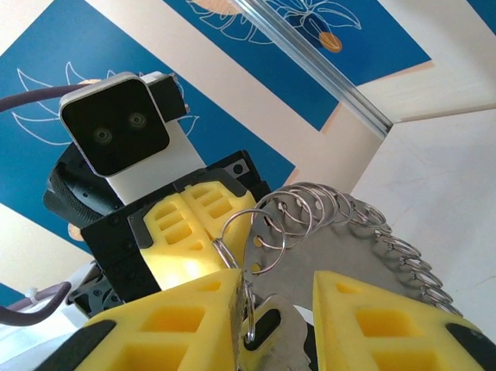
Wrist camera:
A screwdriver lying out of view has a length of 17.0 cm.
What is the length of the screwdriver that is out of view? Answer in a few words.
17.0 cm
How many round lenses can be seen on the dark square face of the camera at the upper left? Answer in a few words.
Two lenses
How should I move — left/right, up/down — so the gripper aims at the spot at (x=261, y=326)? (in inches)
0.2 left, then 0.8 down
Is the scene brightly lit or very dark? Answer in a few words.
Brightly lit
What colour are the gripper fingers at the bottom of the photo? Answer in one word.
Yellow
